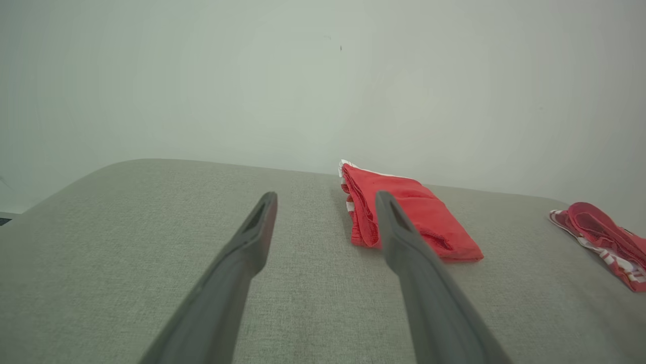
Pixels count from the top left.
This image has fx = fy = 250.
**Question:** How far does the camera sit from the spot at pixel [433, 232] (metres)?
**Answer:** Around 0.28 m.

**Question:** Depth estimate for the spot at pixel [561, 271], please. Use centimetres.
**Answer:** Around 31 cm.

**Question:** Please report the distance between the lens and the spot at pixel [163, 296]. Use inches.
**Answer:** Around 8 in.

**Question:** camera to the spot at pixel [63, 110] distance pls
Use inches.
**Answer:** Around 21 in.

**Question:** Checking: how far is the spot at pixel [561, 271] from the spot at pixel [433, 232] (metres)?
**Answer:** Around 0.21 m.

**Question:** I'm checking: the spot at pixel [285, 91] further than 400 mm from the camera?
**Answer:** Yes.

